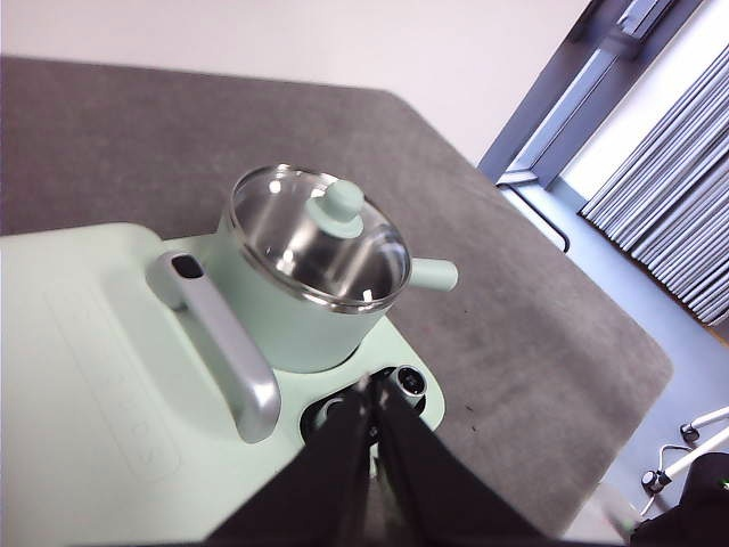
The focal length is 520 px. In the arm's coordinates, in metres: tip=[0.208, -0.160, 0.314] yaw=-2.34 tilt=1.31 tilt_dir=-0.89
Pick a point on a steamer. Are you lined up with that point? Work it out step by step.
Steamer: pixel (299, 325)
Spot straight below the gripper: below the image
Error right in the image ≈ 0.014 m
Error up in the image ≈ 0.198 m
Image right, in the arm's axes = (cos(yaw), sin(yaw)) = (cos(-2.34), sin(-2.34)) = (-0.696, -0.718)
Image up, in the arm's axes = (-sin(yaw), cos(yaw)) = (0.718, -0.696)
Move = error right × image right + error up × image up = 0.014 × (-0.696, -0.718) + 0.198 × (0.718, -0.696) = (0.132, -0.148) m
Target = tip + move = (0.208, -0.160) + (0.132, -0.148) = (0.340, -0.308) m
Distance to move = √(0.132² + (-0.148)²) = 0.198 m
Lined up (within 0.02 m)? 0.198 ≥ 0.02, so no
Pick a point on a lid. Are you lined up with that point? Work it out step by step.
Lid: pixel (320, 234)
Spot straight below the gripper: below the image
Error right in the image ≈ 0.009 m
Error up in the image ≈ 0.251 m
Image right, in the arm's axes = (cos(yaw), sin(yaw)) = (cos(-2.34), sin(-2.34)) = (-0.696, -0.718)
Image up, in the arm's axes = (-sin(yaw), cos(yaw)) = (0.718, -0.696)
Move = error right × image right + error up × image up = 0.009 × (-0.696, -0.718) + 0.251 × (0.718, -0.696) = (0.174, -0.181) m
Target = tip + move = (0.208, -0.160) + (0.174, -0.181) = (0.382, -0.341) m
Distance to move = √(0.174² + (-0.181)²) = 0.251 m
Lined up (within 0.02 m)? 0.251 ≥ 0.02, so no
